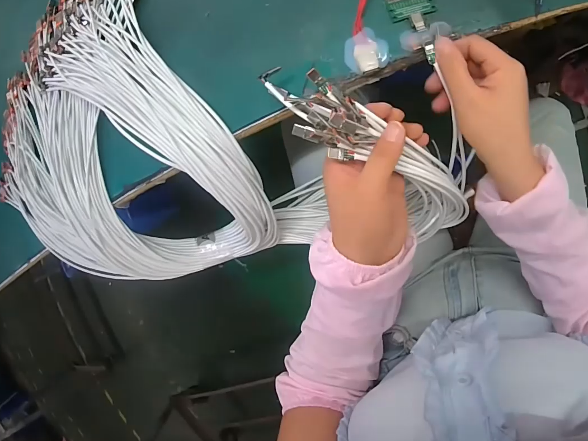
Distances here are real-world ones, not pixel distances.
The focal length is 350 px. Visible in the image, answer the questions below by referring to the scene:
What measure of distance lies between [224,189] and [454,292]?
0.258 m

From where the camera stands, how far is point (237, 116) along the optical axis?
282mm

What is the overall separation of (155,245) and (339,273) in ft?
0.801

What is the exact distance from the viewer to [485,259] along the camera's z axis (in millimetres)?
367

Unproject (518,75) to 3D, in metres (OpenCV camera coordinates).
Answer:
(0.150, -0.098, 0.182)

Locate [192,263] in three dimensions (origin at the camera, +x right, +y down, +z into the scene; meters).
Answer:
(-0.129, 0.056, 0.417)

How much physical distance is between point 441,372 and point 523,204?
14.1 cm

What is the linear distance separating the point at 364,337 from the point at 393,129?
173 millimetres

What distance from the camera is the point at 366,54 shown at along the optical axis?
0.231 m

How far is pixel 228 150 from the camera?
29.0 centimetres

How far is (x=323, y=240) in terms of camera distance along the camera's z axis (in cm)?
27.4

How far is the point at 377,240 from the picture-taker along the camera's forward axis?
23.6 cm

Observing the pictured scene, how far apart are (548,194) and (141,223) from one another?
117.2cm

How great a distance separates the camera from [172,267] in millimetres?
405

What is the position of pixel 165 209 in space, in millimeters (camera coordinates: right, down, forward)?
(-469, -28, 1185)

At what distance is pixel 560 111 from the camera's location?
448mm

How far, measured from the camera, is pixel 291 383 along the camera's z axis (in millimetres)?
318
